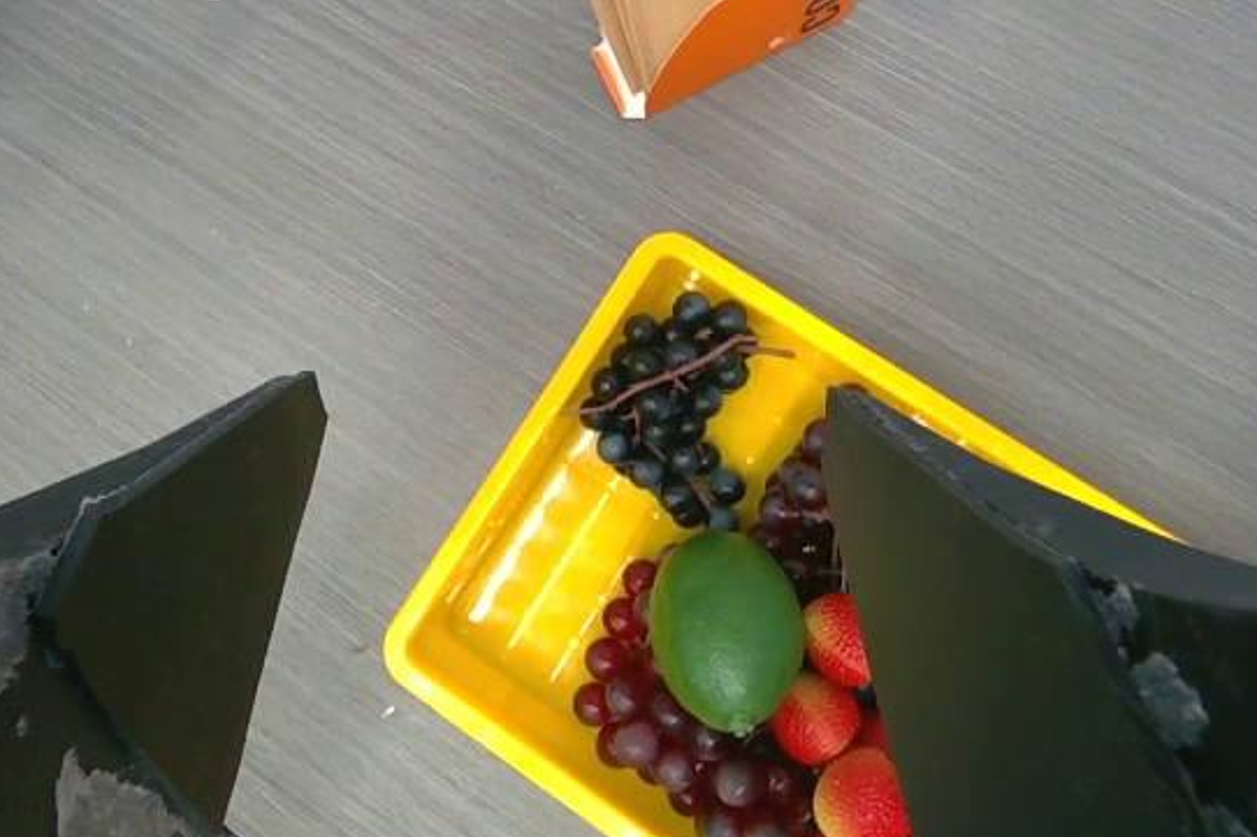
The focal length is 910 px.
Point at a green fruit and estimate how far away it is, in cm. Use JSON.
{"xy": [727, 610], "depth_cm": 36.7}
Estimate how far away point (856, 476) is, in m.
0.132
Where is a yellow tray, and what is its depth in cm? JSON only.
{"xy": [495, 627], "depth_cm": 47.1}
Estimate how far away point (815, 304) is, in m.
0.488
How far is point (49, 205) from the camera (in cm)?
53.3
